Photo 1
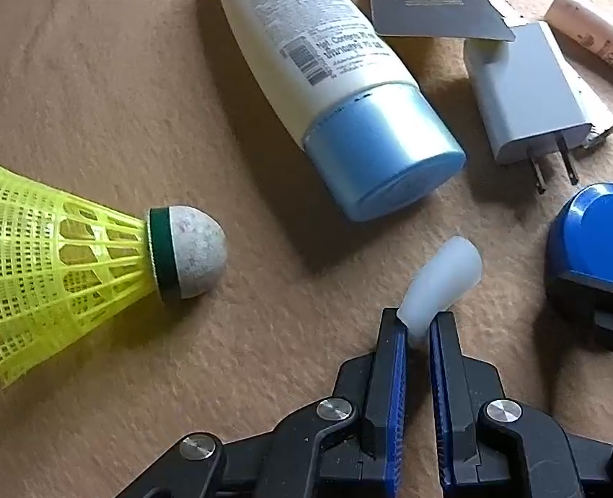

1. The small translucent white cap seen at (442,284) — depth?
~11.0 cm.
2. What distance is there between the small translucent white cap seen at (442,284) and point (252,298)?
~5.8 cm.
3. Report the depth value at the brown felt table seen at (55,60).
~17.5 cm.
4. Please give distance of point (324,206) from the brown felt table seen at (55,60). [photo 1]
~15.2 cm.
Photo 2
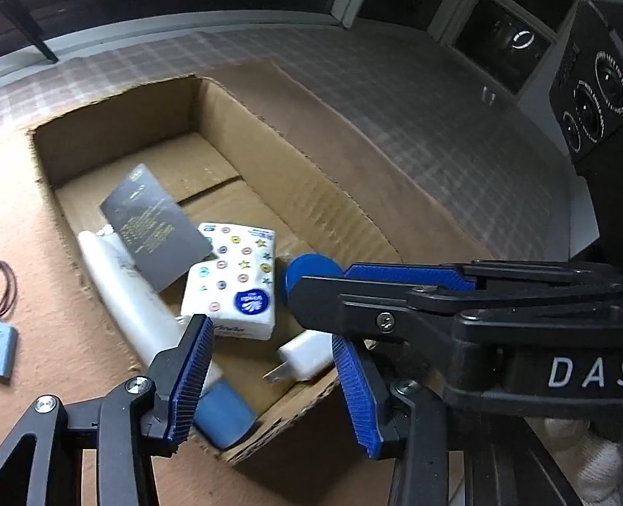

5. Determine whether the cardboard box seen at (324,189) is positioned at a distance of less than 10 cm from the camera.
No.
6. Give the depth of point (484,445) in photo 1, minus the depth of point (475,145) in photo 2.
-48.0 cm.
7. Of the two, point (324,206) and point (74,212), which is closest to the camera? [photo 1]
Point (74,212).
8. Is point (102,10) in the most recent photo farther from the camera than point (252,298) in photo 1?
Yes.
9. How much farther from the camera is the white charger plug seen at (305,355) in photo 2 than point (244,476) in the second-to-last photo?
10.3 cm.
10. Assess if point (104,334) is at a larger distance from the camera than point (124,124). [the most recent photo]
No.
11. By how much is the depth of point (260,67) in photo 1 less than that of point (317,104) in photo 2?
26.2 cm.
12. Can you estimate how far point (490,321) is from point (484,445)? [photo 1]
~6.5 cm.
